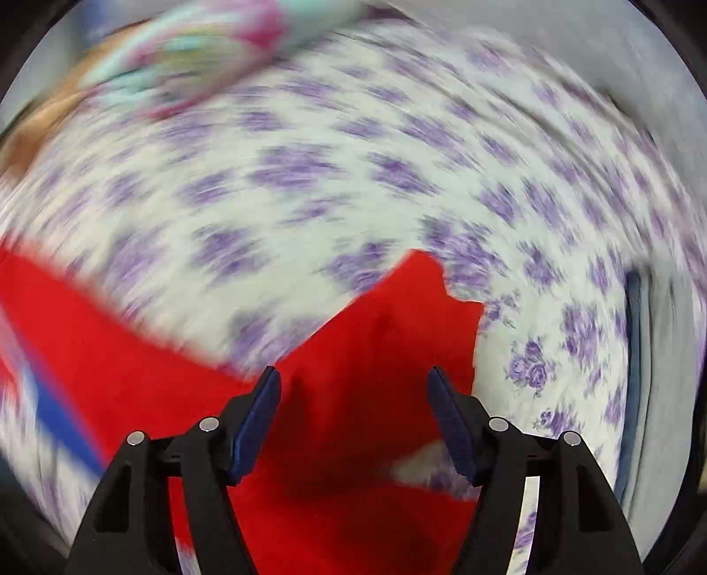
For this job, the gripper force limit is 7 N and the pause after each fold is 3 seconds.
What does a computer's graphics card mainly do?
It mainly produces the images that are shown on the screen.

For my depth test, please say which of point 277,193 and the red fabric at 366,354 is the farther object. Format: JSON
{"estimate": "point 277,193"}

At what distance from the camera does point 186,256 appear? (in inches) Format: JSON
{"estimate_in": 7.8}

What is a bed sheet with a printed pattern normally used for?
It is normally used to cover a mattress so that people can sleep on it.

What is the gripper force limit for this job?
The gripper force limit is 7 N.

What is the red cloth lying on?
A white sheet with purple flowers

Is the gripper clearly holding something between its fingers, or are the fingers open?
The fingers are open with red cloth between or below them, and it isn't clear whether they touch it.

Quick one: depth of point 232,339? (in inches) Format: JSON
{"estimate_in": 7.2}

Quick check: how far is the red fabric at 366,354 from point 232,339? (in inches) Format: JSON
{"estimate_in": 3.8}

